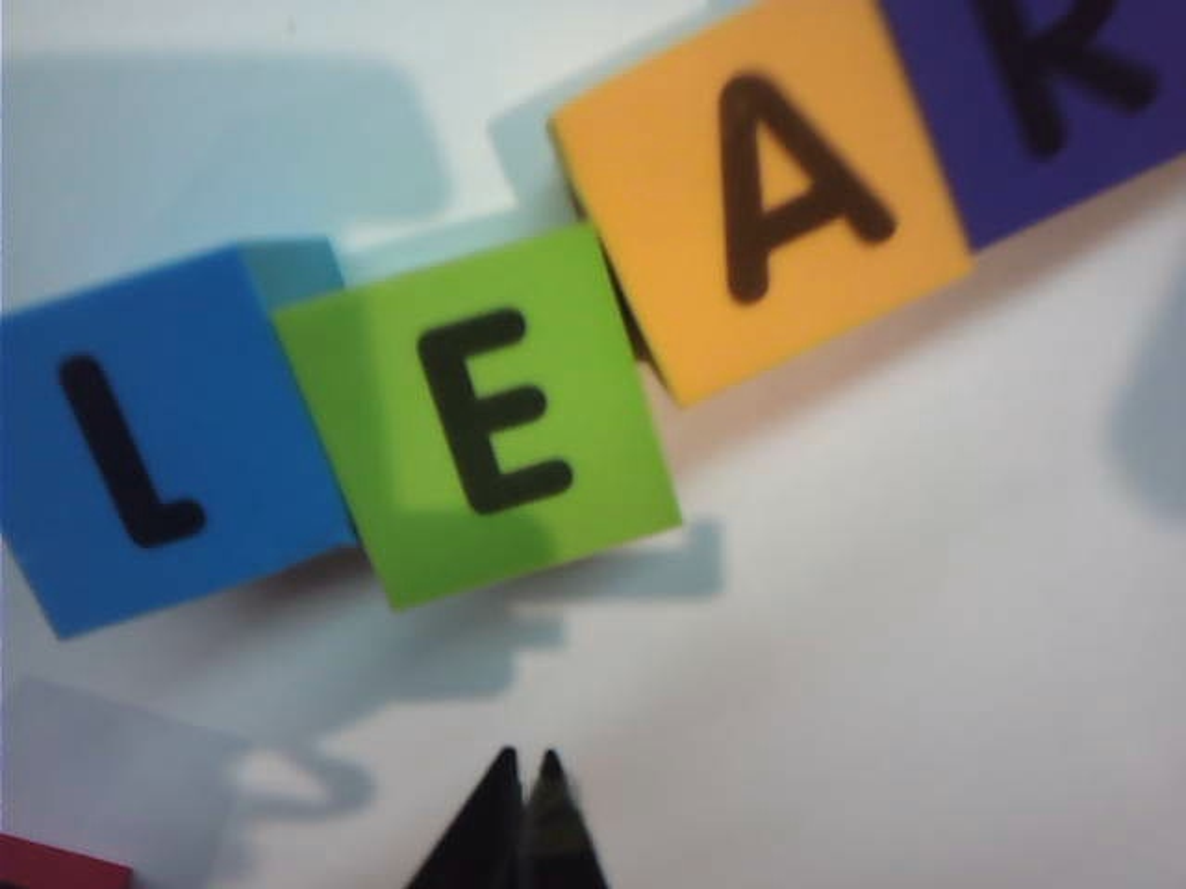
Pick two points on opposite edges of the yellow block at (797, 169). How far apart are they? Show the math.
Real size: about 4.9 cm
Edges: (610, 257), (920, 113)
Size in the image = sqrt((920 - 610)^2 + (257 - 113)^2) = 342 px
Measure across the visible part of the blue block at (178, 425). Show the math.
Real size: about 4.7 cm
Edges: (133, 276), (227, 586)
Size in the image = sqrt((227 - 133)^2 + (586 - 276)^2) = 324 px
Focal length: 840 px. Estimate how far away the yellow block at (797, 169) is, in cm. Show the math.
Depth = focal length * real size / size in the image = 840 * 4.9 / 342 = 12.0 cm
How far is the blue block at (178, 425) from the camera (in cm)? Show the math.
Depth = focal length * real size / size in the image = 840 * 4.7 / 324 = 12.2 cm
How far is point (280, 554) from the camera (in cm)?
12.9
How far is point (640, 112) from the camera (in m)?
0.119
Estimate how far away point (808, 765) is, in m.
0.208
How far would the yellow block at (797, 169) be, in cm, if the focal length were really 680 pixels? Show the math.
Depth = focal length * real size / size in the image = 680 * 4.9 / 342 = 9.7 cm
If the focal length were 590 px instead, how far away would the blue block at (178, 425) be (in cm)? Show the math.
Depth = focal length * real size / size in the image = 590 * 4.7 / 324 = 8.6 cm
